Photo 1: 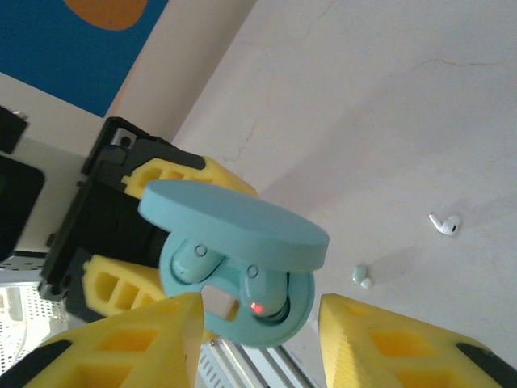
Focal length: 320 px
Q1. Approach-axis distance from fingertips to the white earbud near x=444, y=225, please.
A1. For the fingertips to be even with the white earbud near x=444, y=225, the arm must advance 0.219 m.

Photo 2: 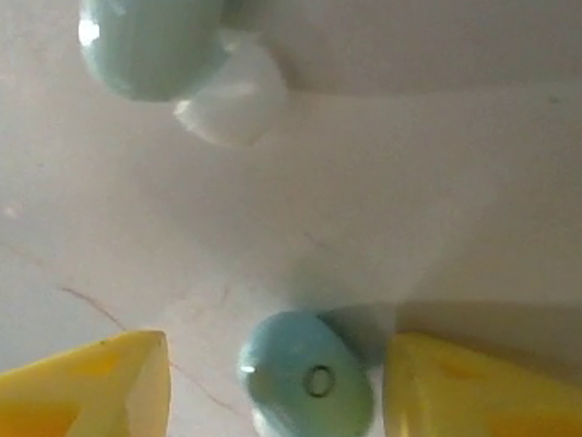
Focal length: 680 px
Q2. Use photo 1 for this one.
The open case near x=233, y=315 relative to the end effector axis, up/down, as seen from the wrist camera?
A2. According to the wrist camera, the open case near x=233, y=315 sits relative to the claw's center line at 0.010 m down.

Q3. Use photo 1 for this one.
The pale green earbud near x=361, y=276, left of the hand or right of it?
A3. For alignment with the pale green earbud near x=361, y=276, the direction of travel is right.

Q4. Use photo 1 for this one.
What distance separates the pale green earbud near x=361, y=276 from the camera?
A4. The estimated depth of the pale green earbud near x=361, y=276 from the camera is 0.375 m.

